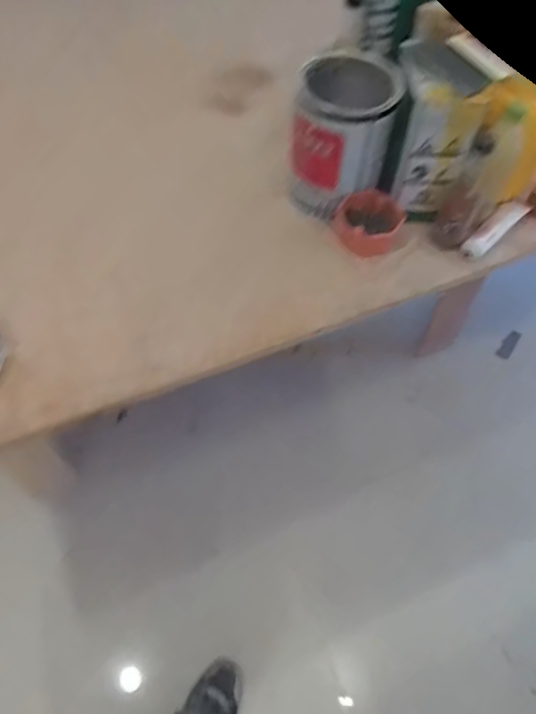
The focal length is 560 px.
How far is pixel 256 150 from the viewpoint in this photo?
3.150 ft

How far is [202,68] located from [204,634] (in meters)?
1.36

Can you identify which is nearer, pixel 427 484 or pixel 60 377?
pixel 60 377

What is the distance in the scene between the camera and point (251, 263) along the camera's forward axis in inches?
35.38

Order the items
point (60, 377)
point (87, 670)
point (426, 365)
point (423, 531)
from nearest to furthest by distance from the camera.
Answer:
point (60, 377) < point (87, 670) < point (423, 531) < point (426, 365)

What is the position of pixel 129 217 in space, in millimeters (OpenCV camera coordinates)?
(-223, -224, 904)

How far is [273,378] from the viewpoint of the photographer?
1641 mm

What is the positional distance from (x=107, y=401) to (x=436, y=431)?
1.12 metres

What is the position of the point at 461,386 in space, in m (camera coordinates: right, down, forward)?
(0.570, 0.088, 1.652)

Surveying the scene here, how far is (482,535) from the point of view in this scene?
1480mm

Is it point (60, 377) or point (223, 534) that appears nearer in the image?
point (60, 377)

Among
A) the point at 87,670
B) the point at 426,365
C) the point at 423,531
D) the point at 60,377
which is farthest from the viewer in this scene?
the point at 426,365

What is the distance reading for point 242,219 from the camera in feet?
3.01

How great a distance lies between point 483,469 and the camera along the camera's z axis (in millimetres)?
1564

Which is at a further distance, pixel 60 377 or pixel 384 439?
pixel 384 439

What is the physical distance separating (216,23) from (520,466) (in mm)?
1353

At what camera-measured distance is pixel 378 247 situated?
0.89 m

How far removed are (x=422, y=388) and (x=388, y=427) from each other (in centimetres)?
15.9

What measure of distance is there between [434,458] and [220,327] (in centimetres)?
97.6

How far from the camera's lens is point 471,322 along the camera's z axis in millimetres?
1751

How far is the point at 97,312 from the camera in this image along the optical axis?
2.793 ft

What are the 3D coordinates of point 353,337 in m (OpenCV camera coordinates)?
(0.256, -0.057, 1.671)

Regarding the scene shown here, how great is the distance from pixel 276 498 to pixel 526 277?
1.10 meters
